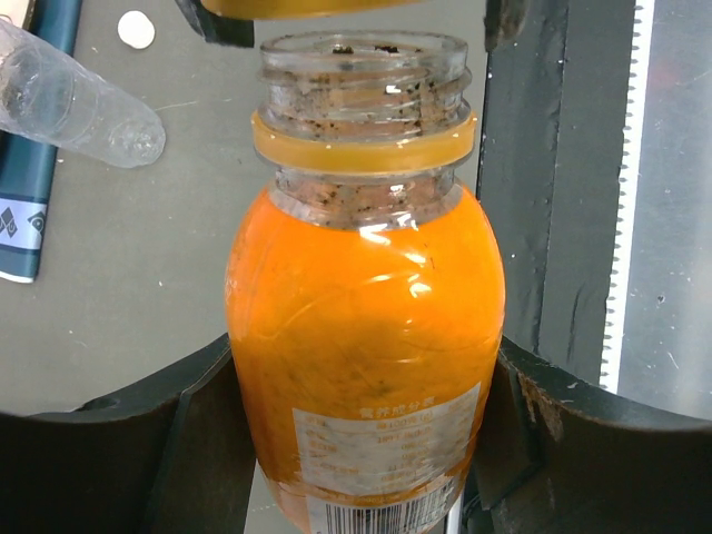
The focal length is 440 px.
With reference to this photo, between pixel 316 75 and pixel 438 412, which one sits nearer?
pixel 316 75

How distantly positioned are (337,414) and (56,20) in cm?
51.3

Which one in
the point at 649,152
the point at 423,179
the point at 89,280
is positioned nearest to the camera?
the point at 423,179

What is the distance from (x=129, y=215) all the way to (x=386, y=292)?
417mm

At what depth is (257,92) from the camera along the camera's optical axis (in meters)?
0.400

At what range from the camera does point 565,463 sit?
69 mm

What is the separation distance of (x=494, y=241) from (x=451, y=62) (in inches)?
1.51

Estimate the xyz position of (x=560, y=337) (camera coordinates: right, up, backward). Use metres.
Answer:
(0.167, -0.059, -0.364)

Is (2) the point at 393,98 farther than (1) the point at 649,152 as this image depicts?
No

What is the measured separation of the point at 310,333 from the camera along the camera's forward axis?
0.073 meters

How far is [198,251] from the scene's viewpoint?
0.408m

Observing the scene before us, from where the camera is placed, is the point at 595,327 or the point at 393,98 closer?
the point at 393,98

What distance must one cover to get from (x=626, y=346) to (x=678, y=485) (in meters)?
0.366

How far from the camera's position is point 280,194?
0.077 m

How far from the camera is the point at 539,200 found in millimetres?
368

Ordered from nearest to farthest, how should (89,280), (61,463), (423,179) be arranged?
1. (61,463)
2. (423,179)
3. (89,280)

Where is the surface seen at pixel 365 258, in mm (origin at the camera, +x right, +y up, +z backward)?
(1, 1, -71)

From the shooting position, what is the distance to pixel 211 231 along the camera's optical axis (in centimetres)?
40.6

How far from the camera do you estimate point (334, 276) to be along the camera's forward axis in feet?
0.233

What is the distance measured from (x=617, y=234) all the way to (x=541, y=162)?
0.284 ft

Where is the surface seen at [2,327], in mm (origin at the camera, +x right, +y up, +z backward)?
(-362, -60, -434)

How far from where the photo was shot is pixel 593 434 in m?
0.062
